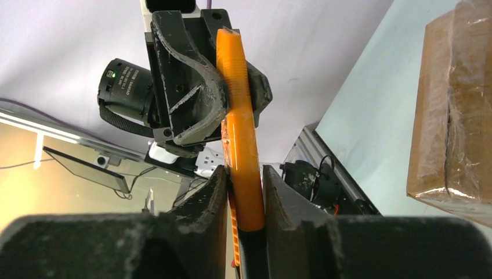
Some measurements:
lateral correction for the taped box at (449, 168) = Right
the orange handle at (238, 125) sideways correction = Left by 0.4 cm
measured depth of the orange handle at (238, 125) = 12.0 cm
